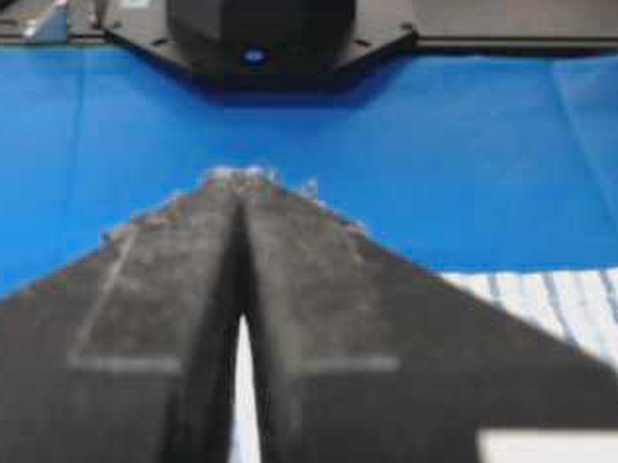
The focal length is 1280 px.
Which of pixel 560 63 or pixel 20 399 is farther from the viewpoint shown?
pixel 560 63

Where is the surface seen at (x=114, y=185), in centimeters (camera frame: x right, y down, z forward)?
(-10.4, -2.5, 67.8)

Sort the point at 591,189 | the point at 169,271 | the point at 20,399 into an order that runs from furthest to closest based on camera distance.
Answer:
the point at 591,189 → the point at 169,271 → the point at 20,399

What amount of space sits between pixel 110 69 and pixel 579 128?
286 mm

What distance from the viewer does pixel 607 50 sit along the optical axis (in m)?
0.844

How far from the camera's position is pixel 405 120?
0.749m

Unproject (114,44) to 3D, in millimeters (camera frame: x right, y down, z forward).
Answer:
(-125, -121, 814)

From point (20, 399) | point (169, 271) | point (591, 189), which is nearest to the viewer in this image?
point (20, 399)

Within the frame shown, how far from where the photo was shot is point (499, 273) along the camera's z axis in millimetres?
112

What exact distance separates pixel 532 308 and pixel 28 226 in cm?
56.3

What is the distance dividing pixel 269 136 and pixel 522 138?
0.145m

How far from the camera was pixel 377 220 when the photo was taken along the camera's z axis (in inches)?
5.14

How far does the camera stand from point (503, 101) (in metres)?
0.774

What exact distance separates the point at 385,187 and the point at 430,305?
58.7cm

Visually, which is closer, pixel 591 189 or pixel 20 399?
pixel 20 399

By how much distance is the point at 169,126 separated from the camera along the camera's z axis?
2.394 ft

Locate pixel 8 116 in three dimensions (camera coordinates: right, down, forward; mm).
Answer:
(-175, -67, 734)

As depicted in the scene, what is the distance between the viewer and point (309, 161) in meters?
0.706

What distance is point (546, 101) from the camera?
776mm

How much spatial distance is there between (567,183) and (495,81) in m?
0.119

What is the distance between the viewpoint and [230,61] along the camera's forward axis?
2.538 feet

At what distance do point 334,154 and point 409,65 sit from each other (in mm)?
122
